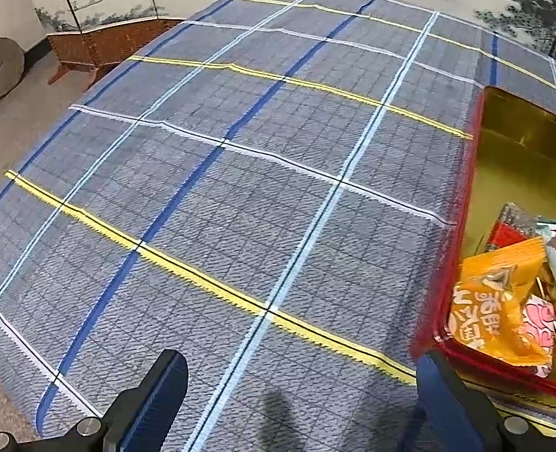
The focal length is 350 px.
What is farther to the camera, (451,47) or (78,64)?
(78,64)

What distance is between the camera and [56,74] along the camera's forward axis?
1726 mm

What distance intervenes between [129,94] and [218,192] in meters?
0.197

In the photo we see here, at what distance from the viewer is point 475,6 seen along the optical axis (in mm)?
720

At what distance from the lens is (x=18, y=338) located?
19.5cm

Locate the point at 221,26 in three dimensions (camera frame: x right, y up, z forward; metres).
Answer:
(-0.083, 0.280, 0.426)

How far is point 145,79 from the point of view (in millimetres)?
360

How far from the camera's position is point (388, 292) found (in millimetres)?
196

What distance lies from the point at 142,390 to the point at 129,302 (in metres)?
0.137

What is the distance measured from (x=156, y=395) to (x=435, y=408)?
8.0 centimetres

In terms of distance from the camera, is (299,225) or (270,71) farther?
(270,71)

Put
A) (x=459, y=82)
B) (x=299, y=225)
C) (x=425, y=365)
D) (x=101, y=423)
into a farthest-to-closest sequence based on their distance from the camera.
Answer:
(x=459, y=82)
(x=299, y=225)
(x=425, y=365)
(x=101, y=423)

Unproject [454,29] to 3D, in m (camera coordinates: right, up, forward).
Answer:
(0.253, 0.302, 0.414)

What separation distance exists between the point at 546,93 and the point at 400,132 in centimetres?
25.7

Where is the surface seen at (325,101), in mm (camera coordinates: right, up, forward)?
(42, 114, 304)

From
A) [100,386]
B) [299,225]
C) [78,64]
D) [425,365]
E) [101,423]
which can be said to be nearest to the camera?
[101,423]

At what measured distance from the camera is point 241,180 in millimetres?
253

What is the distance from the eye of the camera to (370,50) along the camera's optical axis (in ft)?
1.191

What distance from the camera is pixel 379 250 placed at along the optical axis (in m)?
0.214

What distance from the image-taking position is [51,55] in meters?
2.049

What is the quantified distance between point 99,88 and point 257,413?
395 mm

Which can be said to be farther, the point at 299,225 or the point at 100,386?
the point at 299,225

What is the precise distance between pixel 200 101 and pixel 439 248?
24.9cm
